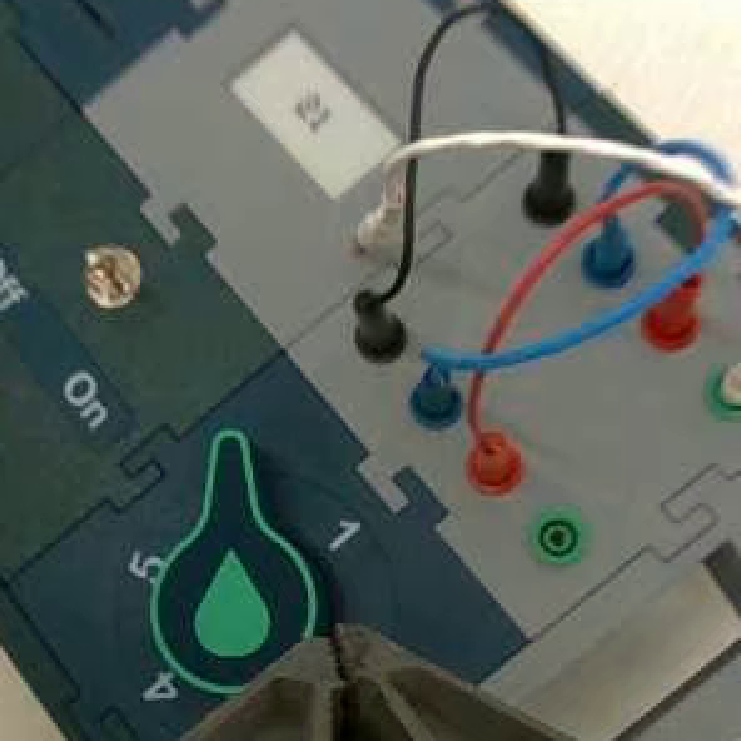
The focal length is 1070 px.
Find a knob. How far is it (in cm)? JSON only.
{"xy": [234, 599], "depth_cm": 26.3}
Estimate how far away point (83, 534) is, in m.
0.29
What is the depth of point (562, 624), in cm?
26.0
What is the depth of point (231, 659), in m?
0.26
